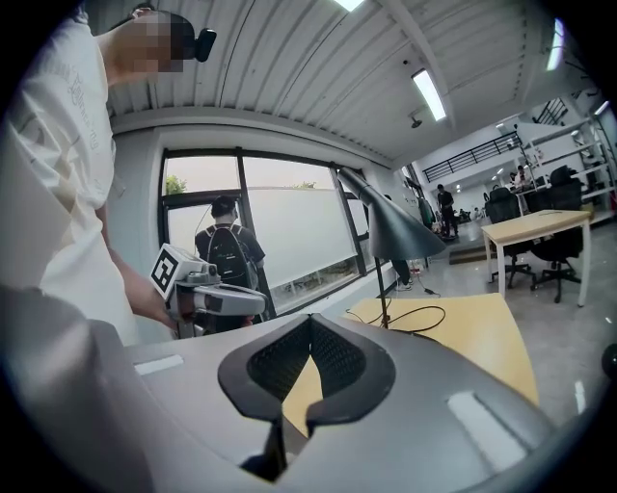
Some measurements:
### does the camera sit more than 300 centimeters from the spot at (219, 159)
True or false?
False

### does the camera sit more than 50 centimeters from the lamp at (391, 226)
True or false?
False

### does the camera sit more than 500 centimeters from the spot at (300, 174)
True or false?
False

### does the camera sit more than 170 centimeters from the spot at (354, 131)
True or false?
True

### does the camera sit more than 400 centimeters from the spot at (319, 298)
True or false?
False

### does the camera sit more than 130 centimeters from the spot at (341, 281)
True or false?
True

